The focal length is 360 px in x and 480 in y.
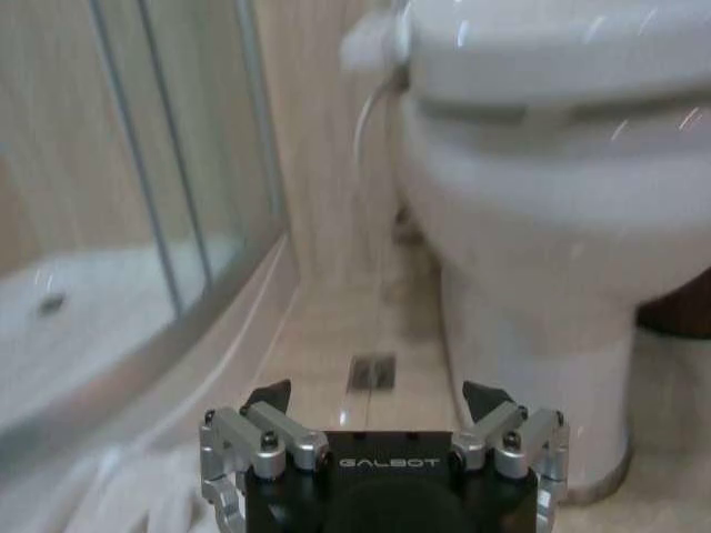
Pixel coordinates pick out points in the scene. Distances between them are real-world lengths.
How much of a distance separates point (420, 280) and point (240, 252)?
0.524m

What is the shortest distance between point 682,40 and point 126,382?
0.741 m

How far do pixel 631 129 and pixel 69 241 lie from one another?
58.22 inches

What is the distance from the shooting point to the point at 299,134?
101.2cm

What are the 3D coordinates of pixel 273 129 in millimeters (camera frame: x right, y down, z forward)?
(-242, -301, 1019)

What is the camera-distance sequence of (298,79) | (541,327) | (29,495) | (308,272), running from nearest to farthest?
1. (541,327)
2. (29,495)
3. (298,79)
4. (308,272)

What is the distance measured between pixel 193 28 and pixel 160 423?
2.511ft

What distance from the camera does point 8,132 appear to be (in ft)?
3.593

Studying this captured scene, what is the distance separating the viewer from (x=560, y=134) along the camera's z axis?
0.298 m

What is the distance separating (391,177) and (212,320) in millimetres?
552

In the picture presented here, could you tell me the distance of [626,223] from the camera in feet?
0.983

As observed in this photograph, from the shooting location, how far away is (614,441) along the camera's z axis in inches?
20.78

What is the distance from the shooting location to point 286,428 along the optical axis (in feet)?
0.456

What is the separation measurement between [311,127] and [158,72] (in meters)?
0.443

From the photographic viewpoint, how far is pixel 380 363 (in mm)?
832

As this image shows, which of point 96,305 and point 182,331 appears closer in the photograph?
point 182,331

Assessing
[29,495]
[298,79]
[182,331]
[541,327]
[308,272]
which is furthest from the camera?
[308,272]

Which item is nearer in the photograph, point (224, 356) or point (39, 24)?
point (224, 356)

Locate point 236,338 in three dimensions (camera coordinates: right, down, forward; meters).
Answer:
(-0.271, 0.111, 0.789)

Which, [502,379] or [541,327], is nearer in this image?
[541,327]

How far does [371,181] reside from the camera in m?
1.023

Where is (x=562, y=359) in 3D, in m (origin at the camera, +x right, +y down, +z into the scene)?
(0.263, 0.086, 0.461)

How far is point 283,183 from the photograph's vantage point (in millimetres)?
1064
